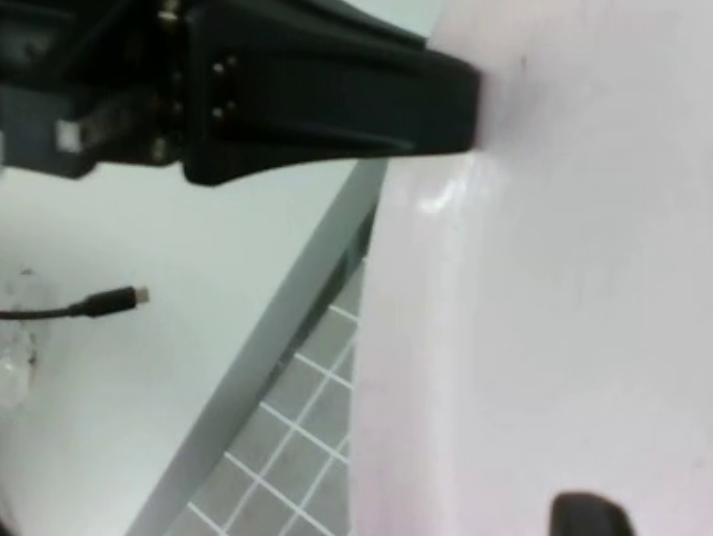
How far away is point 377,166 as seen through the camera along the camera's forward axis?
81.3 centimetres

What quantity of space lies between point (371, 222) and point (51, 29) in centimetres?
54.3

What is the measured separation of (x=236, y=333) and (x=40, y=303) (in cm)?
30.2

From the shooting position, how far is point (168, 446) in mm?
780

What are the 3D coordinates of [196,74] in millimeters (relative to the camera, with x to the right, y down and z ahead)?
(-40, -49, 287)

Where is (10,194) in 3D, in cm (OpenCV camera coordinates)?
(-35.9, -7.6, 120.1)

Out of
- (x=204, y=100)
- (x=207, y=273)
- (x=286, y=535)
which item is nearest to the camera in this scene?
(x=204, y=100)

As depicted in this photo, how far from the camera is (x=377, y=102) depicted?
11.37 inches

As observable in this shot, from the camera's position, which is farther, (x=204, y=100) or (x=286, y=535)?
(x=286, y=535)

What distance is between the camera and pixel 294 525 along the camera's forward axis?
0.67 metres

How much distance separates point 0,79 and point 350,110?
0.290 ft

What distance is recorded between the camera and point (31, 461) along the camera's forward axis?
0.89 metres

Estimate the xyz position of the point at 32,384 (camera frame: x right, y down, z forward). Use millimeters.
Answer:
(-268, 97, 957)

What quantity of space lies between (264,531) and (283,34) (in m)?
0.45

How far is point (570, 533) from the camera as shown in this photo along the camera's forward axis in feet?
0.34

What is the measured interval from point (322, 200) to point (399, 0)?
20.6cm

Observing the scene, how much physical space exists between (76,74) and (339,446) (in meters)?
0.43

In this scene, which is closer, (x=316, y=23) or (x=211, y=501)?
(x=316, y=23)

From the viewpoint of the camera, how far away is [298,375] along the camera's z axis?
0.74 metres

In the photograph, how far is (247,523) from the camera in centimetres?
69.6

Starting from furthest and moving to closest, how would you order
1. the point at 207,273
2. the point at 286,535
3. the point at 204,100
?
the point at 207,273, the point at 286,535, the point at 204,100

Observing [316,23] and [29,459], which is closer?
[316,23]

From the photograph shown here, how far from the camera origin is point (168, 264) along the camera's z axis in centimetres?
90.5
